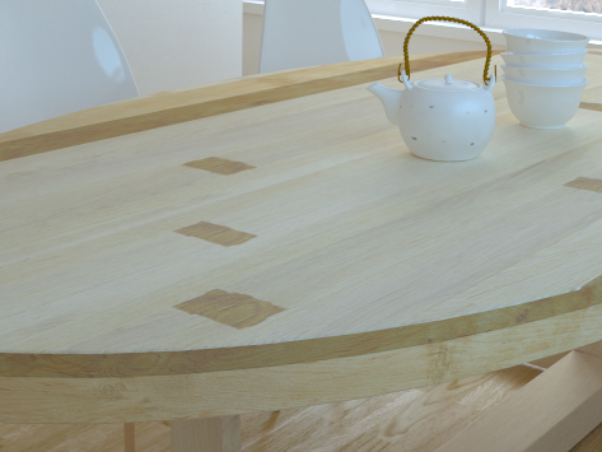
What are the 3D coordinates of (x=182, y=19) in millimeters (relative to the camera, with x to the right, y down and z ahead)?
(-389, -673, 3704)

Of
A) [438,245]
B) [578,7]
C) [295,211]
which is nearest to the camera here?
[438,245]

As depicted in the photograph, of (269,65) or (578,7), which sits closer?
(269,65)

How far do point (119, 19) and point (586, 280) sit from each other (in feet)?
8.43

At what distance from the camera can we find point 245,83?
2.25 meters

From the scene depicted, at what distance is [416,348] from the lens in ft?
3.58

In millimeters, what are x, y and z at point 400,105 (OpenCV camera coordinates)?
(147, -178, 1672)

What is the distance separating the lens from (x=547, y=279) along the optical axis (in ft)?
3.90

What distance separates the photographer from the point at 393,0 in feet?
15.8

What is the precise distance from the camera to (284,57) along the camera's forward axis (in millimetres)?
2933

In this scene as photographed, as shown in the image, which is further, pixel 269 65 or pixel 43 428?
pixel 269 65

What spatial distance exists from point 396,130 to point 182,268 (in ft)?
2.35

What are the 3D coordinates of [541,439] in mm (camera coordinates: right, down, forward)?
(461, 407, 2197)

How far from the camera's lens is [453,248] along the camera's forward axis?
1.28 metres

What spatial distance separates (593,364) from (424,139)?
42.0 inches

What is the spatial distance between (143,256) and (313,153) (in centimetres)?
50

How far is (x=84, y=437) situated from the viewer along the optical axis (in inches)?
96.0

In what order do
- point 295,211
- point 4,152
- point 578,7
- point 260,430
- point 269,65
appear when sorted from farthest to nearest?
point 578,7 → point 269,65 → point 260,430 → point 4,152 → point 295,211

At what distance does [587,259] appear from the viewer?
125 cm

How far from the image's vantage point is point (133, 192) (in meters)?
1.50

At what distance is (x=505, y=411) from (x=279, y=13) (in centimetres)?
121

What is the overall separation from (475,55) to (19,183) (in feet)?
4.55

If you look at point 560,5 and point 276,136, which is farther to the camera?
point 560,5
